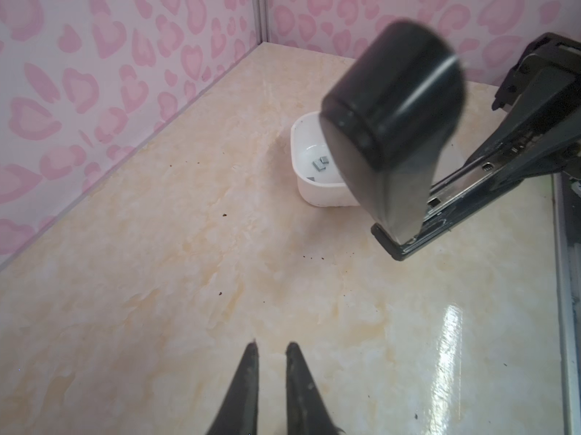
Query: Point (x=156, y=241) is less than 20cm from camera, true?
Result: No.
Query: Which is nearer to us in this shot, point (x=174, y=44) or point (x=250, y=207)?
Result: Point (x=250, y=207).
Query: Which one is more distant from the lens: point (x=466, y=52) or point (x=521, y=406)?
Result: Point (x=466, y=52).
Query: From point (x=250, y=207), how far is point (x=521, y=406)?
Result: 38.9cm.
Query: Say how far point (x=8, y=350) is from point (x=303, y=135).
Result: 51.5cm.
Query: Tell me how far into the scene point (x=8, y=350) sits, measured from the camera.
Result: 28.6cm.
